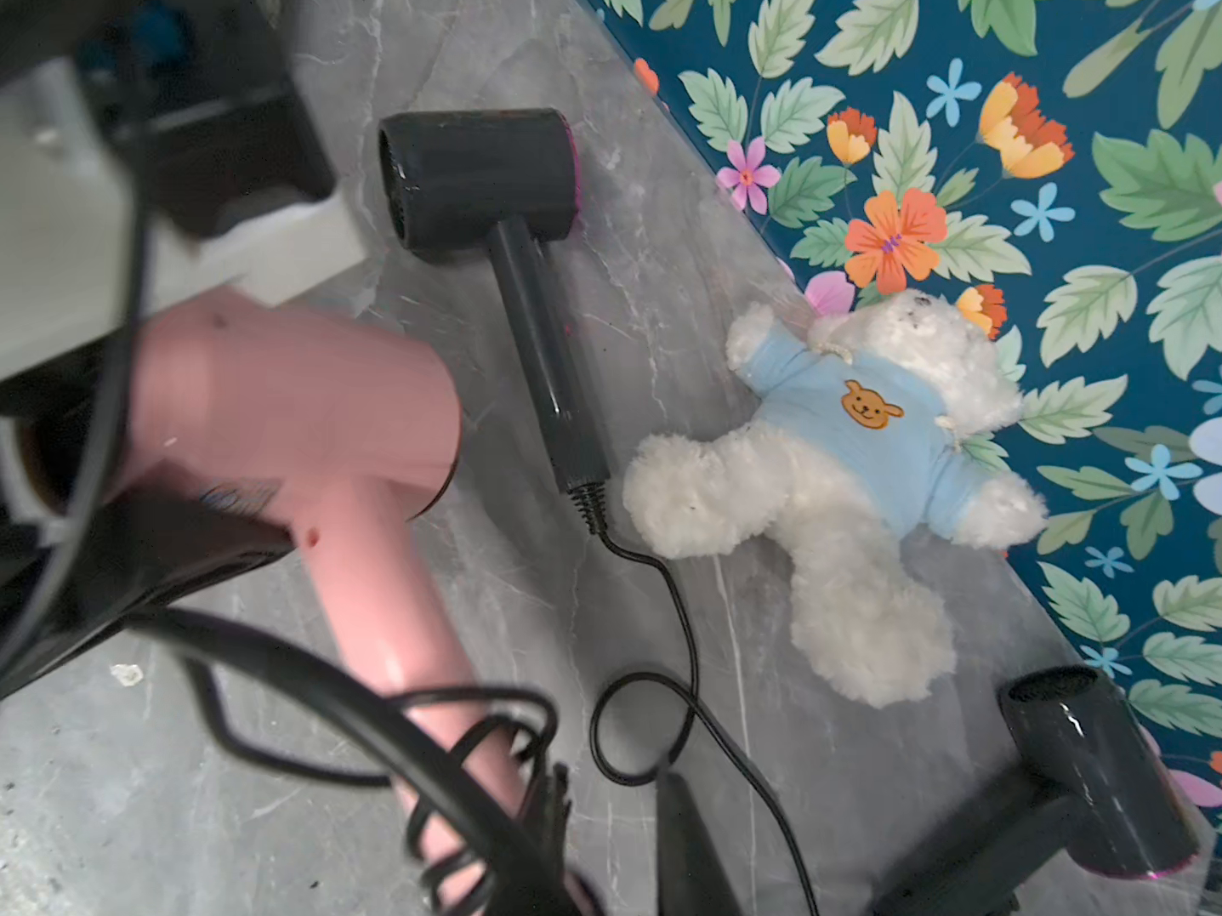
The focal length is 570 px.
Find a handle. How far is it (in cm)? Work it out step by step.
Position in the image: (512, 246)
Edges: (505, 218), (585, 484)
Size in pixels = sqrt((585 - 505)^2 + (484 - 218)^2) = 278 px
True size: about 16.6 cm
Depth = focal length * true size / size in pixels = 570 * 16.6 / 278 = 34.0 cm
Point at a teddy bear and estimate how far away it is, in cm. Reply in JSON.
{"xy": [847, 465], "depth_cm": 34.8}
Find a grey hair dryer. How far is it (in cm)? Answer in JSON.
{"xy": [1085, 799], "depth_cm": 38.6}
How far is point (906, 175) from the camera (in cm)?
41.5
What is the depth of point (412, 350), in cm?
20.9
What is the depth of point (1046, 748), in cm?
40.4
